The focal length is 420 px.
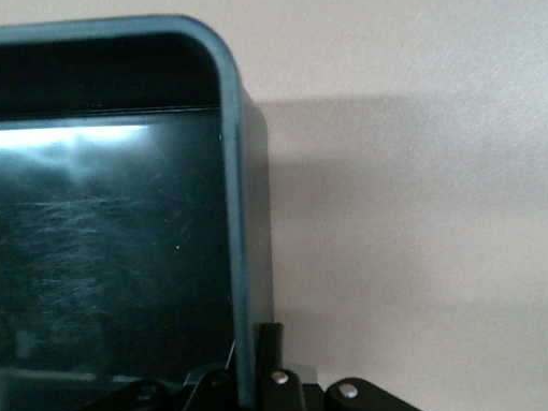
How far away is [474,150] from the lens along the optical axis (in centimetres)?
17.5

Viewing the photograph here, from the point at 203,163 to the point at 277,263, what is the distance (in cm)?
5.8

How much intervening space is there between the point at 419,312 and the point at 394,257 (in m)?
0.028

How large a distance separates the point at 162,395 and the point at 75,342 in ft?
0.390

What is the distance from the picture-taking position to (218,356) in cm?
19.8

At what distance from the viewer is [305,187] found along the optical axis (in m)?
0.192

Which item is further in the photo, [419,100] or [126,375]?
[126,375]

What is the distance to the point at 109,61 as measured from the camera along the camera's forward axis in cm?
10.2

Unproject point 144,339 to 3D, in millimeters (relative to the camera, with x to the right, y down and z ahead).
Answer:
(-62, 64, 202)

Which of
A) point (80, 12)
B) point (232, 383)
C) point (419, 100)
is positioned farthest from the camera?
point (80, 12)

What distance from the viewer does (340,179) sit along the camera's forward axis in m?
0.188

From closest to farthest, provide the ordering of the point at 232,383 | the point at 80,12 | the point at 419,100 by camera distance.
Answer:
the point at 232,383 < the point at 419,100 < the point at 80,12

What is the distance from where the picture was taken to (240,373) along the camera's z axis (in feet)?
0.346

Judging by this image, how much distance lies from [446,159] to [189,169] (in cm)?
11.3

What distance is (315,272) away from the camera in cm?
19.7

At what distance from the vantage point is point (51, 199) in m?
0.197

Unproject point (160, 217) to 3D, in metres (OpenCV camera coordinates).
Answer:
(-0.051, 0.005, 0.191)

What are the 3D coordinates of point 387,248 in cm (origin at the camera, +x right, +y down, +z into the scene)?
(5.2, 2.0, 18.9)

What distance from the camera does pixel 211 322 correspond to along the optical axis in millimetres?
196

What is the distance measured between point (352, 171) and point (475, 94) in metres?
0.061

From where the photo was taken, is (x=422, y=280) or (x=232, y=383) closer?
(x=232, y=383)

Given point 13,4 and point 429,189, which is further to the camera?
point 13,4

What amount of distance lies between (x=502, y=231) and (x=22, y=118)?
0.221 metres
